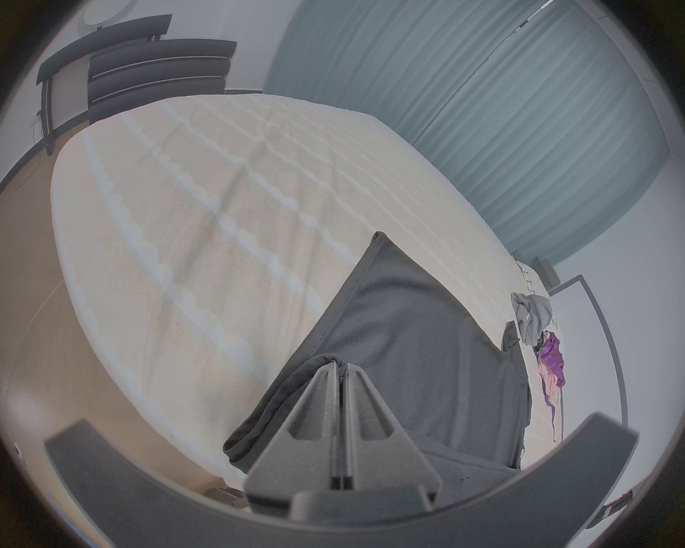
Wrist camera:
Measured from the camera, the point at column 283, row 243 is 7.1 inches away.
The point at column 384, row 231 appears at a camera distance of 11.1 inches.
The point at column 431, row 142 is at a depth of 45.4 inches.
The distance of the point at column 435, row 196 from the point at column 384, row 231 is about 17.1 inches.
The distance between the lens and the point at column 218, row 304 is 5.0 inches.
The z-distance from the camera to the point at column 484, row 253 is 23.0 inches.
